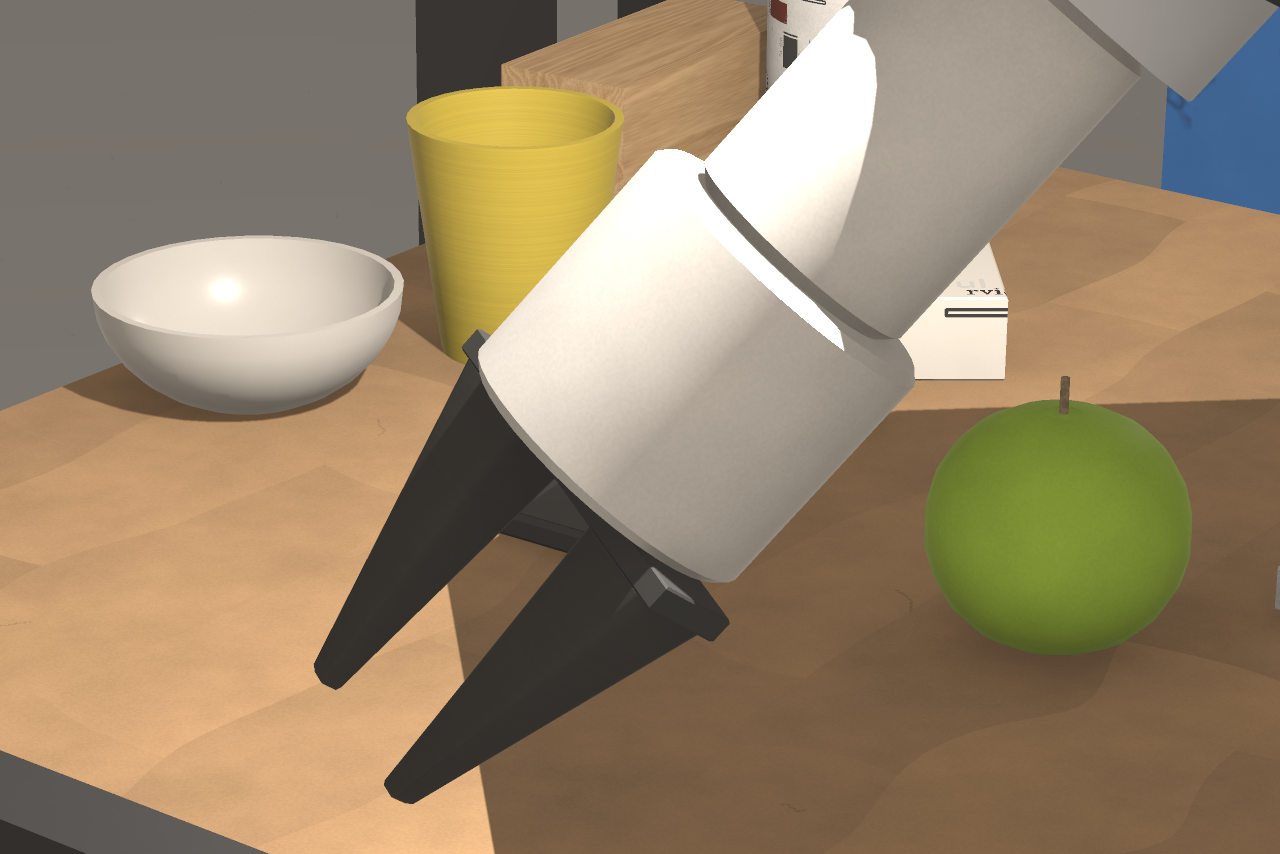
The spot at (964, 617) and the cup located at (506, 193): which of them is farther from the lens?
the cup located at (506, 193)
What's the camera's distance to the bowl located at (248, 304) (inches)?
around 49.3 inches
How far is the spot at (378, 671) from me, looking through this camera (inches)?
around 40.4 inches
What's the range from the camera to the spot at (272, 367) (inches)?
around 46.1 inches
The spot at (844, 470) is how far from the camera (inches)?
around 45.8 inches
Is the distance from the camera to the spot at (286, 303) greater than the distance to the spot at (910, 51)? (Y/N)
Y
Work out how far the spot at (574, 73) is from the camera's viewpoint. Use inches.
around 51.9 inches
